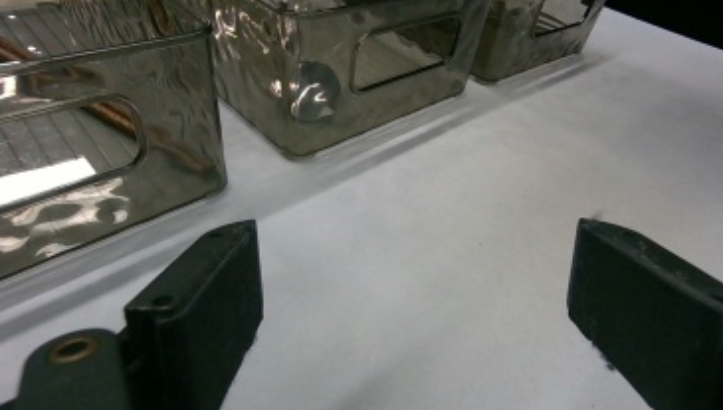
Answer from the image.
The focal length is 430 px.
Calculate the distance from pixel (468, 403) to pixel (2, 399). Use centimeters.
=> 14.1 cm
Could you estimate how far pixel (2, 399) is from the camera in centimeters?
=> 12.7 cm
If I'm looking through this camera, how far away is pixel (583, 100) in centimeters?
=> 32.4 cm
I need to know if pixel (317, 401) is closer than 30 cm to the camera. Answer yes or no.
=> yes
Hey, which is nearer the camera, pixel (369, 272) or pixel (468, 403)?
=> pixel (468, 403)
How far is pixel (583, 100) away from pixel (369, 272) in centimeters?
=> 24.6 cm
